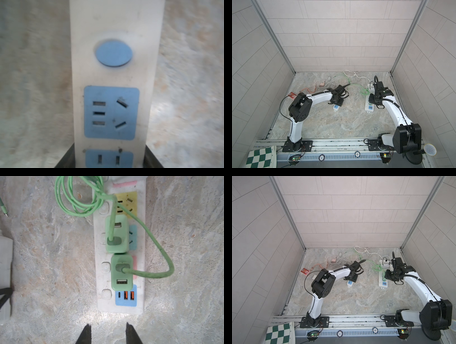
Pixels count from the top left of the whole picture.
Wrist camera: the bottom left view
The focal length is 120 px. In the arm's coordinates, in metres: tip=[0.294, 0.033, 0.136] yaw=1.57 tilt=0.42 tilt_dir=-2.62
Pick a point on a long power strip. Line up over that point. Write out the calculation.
Long power strip: pixel (121, 309)
Spot straight below the gripper: (123, 290)
Gap right in the picture ≈ -0.003 m
Gap up in the picture ≈ -0.031 m
Picture right, in the arm's axes = (cos(yaw), sin(yaw)) = (cos(1.57), sin(1.57)) = (0.001, 1.000)
Picture up, in the arm's axes = (-sin(yaw), cos(yaw)) = (-1.000, 0.001)
Move = gap right × picture right + gap up × picture up = -0.003 × (0.001, 1.000) + (-0.031) × (-1.000, 0.001) = (0.031, -0.003) m
Goal = tip + move = (0.294, 0.033) + (0.031, -0.003) = (0.325, 0.030) m
Distance to move = √(0.031² + (-0.003)²) = 0.031 m
Lined up before moving (within 0.02 m)? 0.031 ≥ 0.02, so no
